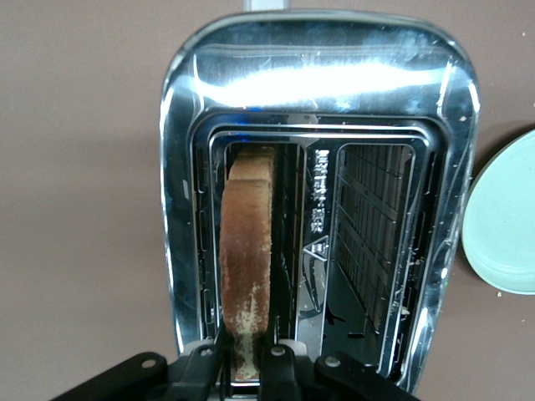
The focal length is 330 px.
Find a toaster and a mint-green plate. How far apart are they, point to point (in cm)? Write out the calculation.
Toaster: pixel (363, 102), depth ≈ 13.9 cm
Mint-green plate: pixel (498, 225), depth ≈ 36.1 cm
Offset across the image ≈ 22.7 cm
Depth offset = 36.1 - 13.9 = 22.2 cm
Distance = sqrt(offset across the image^2 + depth offset^2) = sqrt(22.7^2 + 22.2^2) = 31.8 cm
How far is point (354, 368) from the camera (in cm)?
10.6
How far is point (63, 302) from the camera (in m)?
0.371
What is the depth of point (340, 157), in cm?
14.9
